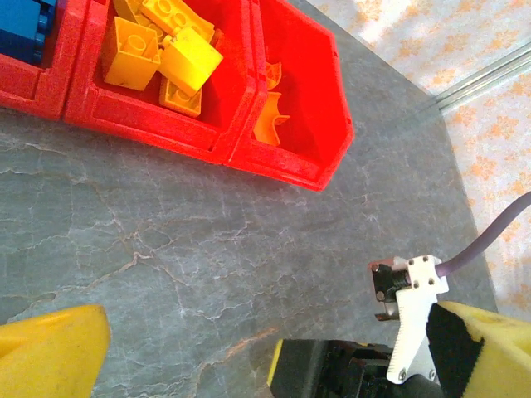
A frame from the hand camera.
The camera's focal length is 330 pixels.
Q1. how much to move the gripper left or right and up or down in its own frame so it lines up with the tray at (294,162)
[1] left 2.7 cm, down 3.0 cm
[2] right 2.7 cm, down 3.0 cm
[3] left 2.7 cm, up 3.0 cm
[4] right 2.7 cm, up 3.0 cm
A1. [2]

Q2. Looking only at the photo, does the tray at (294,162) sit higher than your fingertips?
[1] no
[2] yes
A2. [2]

